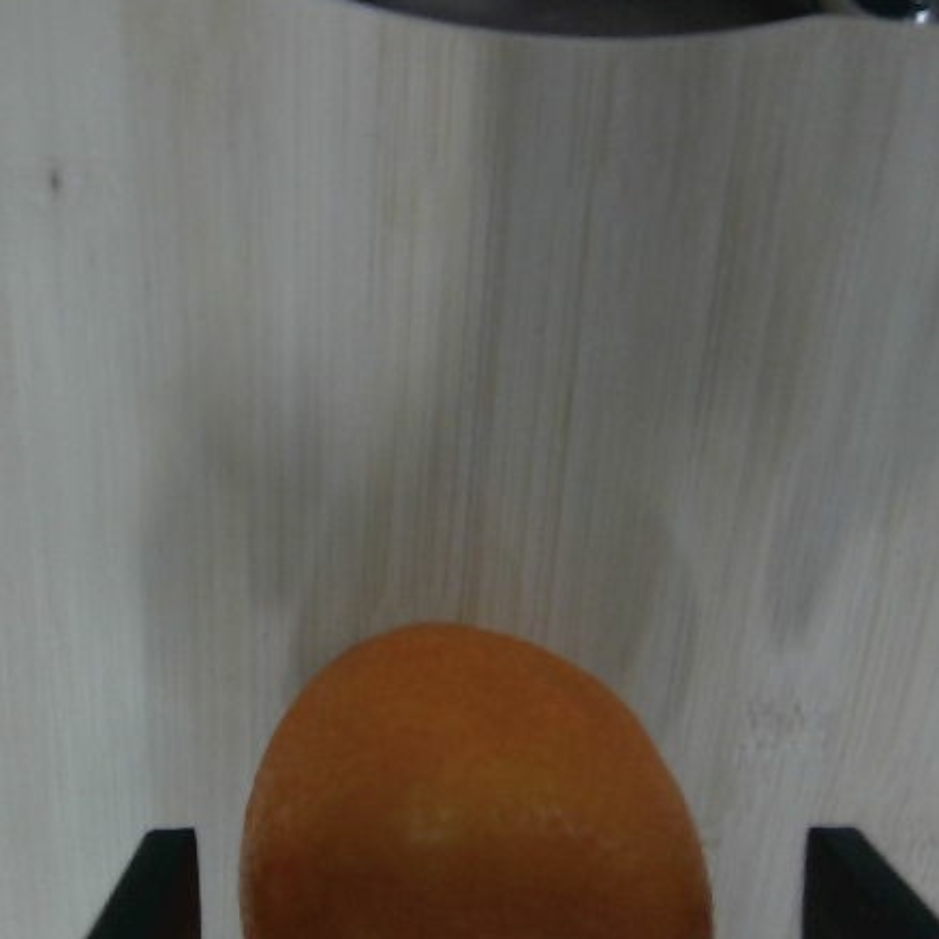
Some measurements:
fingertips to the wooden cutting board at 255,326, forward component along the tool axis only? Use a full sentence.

Along the tool axis, the wooden cutting board at 255,326 sits beyond the tool tip by 0.6 in.

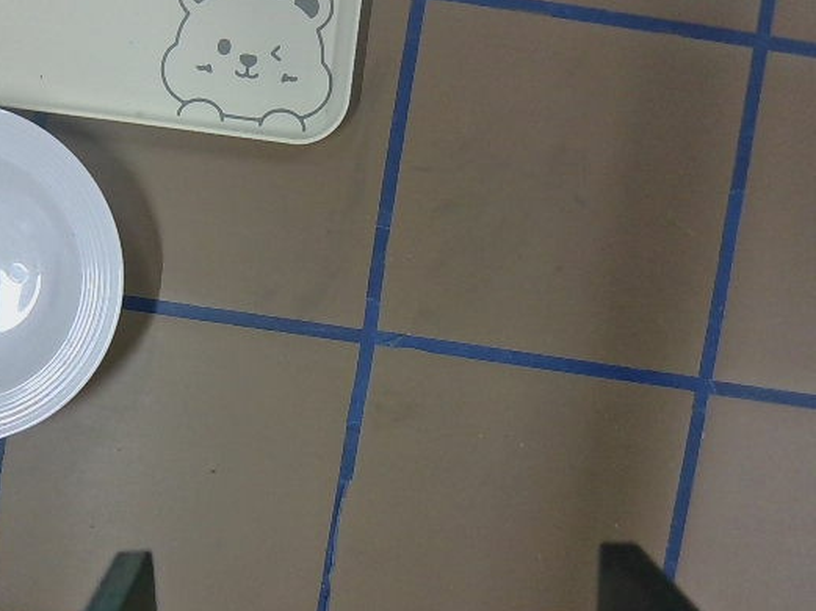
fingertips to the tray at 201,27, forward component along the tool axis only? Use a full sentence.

Along the tool axis, the tray at 201,27 sits beyond the tool tip by 14.0 in.

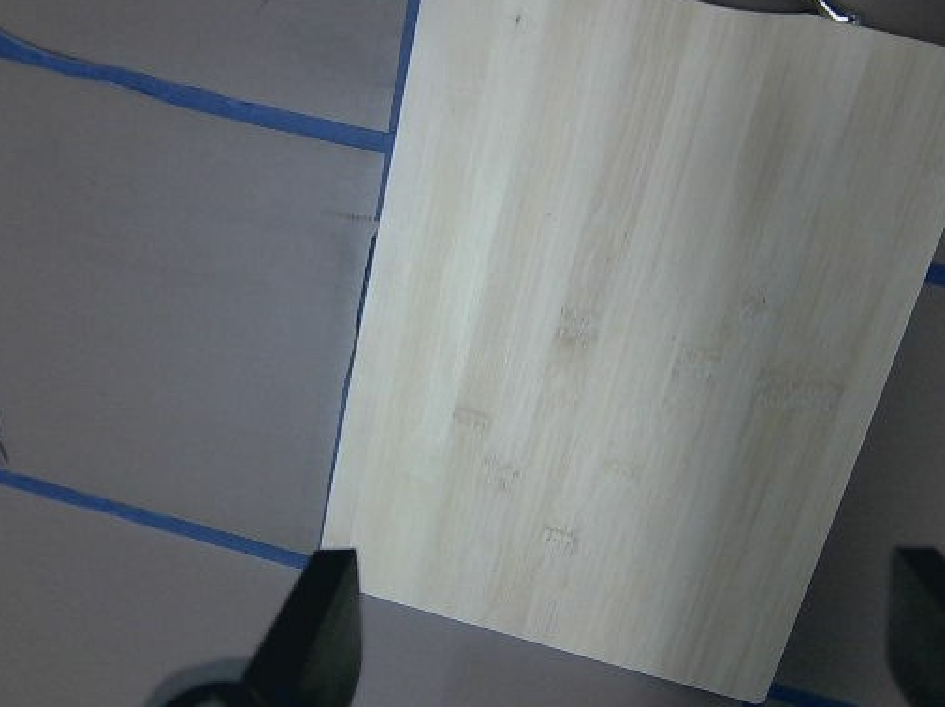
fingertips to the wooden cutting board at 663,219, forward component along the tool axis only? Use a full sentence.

Along the tool axis, the wooden cutting board at 663,219 sits beyond the tool tip by 9.2 in.

